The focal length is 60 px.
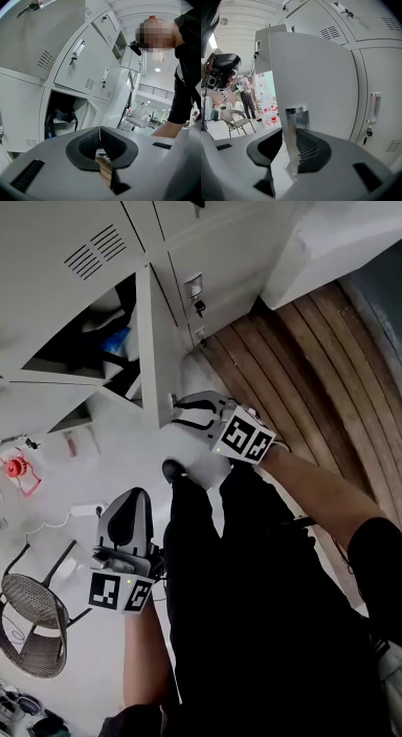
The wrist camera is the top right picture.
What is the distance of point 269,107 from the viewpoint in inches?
59.84

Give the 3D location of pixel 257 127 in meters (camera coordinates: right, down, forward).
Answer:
(-1.164, 0.767, 1.275)

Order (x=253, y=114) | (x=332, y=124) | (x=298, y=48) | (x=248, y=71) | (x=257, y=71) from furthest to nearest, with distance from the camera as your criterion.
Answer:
(x=248, y=71)
(x=253, y=114)
(x=257, y=71)
(x=332, y=124)
(x=298, y=48)

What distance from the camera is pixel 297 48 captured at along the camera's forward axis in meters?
0.102

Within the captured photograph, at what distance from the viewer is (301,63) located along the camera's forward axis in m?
0.107

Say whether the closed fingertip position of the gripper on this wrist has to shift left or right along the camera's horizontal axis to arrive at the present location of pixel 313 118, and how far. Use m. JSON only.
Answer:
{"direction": "right", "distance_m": 0.049}

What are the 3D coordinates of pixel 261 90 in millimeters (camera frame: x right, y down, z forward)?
(-1123, -297, 1416)

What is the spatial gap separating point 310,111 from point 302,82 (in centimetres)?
6.0

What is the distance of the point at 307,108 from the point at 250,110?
2.578m

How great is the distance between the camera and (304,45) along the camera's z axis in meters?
0.102

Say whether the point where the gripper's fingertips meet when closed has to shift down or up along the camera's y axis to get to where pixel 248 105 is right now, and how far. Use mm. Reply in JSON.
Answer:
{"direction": "down", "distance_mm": 160}

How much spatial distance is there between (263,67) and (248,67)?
14.208ft

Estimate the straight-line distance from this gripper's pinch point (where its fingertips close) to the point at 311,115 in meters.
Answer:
0.053

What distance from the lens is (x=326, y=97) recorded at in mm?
118

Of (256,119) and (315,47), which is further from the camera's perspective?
(256,119)

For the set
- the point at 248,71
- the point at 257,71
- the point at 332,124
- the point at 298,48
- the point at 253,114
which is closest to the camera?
the point at 298,48

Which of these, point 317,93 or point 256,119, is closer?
point 317,93

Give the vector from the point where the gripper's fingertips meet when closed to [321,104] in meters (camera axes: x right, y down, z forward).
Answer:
(0.064, -0.044, 0.014)

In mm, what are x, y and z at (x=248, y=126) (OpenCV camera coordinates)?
(-1671, 846, 1337)

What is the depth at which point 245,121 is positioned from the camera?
0.887 m

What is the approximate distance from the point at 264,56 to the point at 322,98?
1.404 feet

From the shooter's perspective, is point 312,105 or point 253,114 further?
point 253,114

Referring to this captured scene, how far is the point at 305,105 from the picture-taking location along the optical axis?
11.6 cm

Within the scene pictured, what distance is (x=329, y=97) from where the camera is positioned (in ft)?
0.388

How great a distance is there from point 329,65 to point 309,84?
2.33 inches

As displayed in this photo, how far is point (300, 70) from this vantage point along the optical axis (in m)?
0.108
